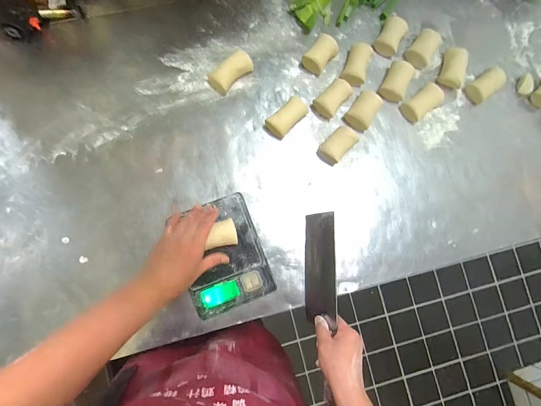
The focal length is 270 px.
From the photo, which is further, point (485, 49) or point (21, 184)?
point (485, 49)

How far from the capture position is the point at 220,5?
0.602m

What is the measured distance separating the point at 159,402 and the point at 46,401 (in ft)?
0.390

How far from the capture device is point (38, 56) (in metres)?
0.552

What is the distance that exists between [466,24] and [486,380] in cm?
143.5

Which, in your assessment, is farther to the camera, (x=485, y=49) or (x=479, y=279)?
(x=479, y=279)

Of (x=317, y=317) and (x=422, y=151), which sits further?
(x=422, y=151)

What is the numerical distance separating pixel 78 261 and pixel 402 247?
2.108 ft

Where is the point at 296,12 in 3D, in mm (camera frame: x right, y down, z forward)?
(56, -411, 595)

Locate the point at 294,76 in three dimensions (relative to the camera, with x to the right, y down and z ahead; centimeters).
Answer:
(5.0, -27.0, 58.6)

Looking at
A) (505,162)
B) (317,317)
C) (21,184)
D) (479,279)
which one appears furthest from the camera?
(479,279)

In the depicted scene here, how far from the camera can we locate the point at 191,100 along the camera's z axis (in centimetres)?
57.0

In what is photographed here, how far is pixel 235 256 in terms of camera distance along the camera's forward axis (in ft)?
1.653

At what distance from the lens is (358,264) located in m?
0.561

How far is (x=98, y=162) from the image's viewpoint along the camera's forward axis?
545mm

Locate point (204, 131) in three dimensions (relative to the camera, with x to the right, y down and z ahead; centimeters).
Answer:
(-13.4, -14.6, 56.1)

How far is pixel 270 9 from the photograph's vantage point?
603 mm

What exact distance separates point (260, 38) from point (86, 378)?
0.655 meters

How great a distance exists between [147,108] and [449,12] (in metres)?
0.703

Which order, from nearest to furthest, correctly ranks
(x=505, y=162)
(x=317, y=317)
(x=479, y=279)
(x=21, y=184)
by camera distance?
(x=317, y=317) < (x=21, y=184) < (x=505, y=162) < (x=479, y=279)

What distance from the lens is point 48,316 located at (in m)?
0.503

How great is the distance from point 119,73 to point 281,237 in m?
0.471

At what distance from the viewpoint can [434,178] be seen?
589 millimetres
